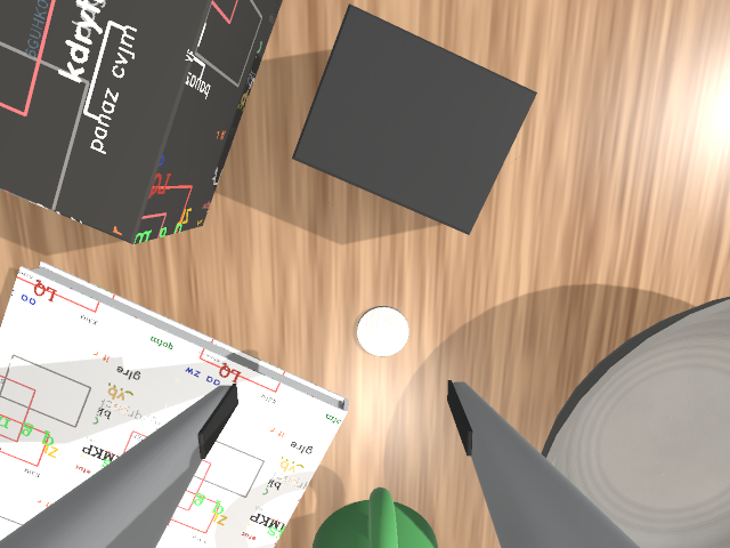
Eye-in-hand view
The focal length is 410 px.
<question>what correction lines the end effector up with the block near (411,121)? horizontal and vertical
Report lengths in cm. Answer in a sentence.</question>
<answer>Slide 2.2cm right and 8.3cm up.</answer>
<question>Is the gripper going to be short of the book even after moving 10cm in the direction it points?</question>
<answer>no</answer>
<question>What lateral correction lines the TCP up with the bowl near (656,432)? Report lengths in cm. Answer in a sentence.</question>
<answer>I'd say 14.9cm right.</answer>
<question>Along the approach vector, what's the offset from the TCP to the coin? Report lengths in cm. Tell me briefly.</question>
<answer>Close to 6.6cm.</answer>
